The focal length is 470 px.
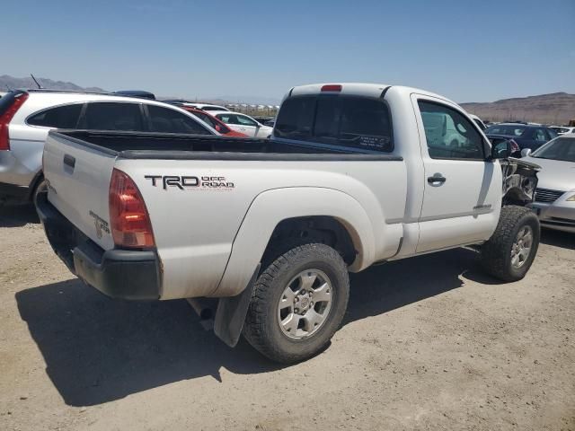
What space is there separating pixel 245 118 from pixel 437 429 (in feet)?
49.5

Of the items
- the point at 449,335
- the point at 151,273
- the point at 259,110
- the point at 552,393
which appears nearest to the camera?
the point at 151,273

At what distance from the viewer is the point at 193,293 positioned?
2727 mm

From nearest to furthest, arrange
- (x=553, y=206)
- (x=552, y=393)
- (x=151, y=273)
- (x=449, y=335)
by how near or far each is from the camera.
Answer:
1. (x=151, y=273)
2. (x=552, y=393)
3. (x=449, y=335)
4. (x=553, y=206)

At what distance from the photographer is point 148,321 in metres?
3.79

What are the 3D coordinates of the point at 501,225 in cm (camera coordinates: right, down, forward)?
(228, 11, 495)

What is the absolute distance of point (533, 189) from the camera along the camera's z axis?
18.5 ft

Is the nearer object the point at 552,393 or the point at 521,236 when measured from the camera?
the point at 552,393

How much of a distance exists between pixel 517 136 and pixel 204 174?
15.3m

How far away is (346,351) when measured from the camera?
353 cm

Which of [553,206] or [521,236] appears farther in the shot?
[553,206]

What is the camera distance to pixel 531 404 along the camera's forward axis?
3.03 m

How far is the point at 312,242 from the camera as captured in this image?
323 centimetres

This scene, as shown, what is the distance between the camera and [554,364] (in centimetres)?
356

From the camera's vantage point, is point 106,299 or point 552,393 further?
point 106,299

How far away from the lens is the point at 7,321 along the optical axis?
143 inches

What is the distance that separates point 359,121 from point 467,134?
45.2 inches

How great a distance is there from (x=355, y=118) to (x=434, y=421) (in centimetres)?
249

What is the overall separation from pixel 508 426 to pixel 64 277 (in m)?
3.98

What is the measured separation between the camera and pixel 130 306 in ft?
13.2

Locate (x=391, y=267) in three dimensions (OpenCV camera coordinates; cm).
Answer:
(123, 61, 552)

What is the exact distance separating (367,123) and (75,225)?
244 centimetres

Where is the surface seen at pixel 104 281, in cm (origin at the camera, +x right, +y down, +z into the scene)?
(-98, 35, 250)
